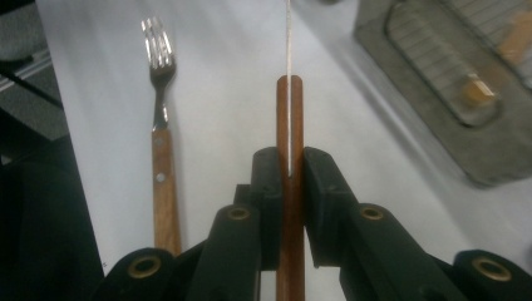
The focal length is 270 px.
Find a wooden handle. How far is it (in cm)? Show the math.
Pixel: (164, 195)
Edge pixels: (154, 192), (176, 192)
Span in pixels = 176 - 154 = 22 px
Physical span ~ 1.5 cm
Depth = focal length * physical span / span in pixels = 270 * 1.5 / 22 = 18.4 cm
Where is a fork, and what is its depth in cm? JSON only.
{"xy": [161, 59], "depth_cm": 23.6}
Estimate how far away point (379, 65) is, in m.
0.20
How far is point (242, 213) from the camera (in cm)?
6.8
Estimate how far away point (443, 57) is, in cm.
14.4
